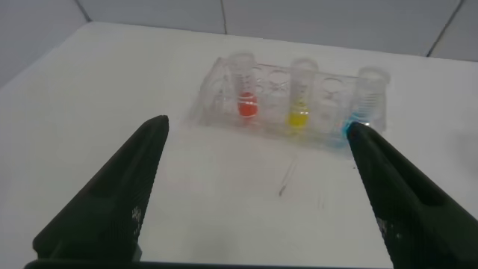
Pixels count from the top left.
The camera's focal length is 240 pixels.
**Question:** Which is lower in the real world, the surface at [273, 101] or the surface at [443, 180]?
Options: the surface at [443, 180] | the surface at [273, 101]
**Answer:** the surface at [443, 180]

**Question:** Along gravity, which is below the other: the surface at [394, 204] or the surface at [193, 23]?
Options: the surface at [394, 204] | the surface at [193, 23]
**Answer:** the surface at [193, 23]

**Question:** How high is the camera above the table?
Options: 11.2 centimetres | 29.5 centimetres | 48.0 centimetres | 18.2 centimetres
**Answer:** 29.5 centimetres

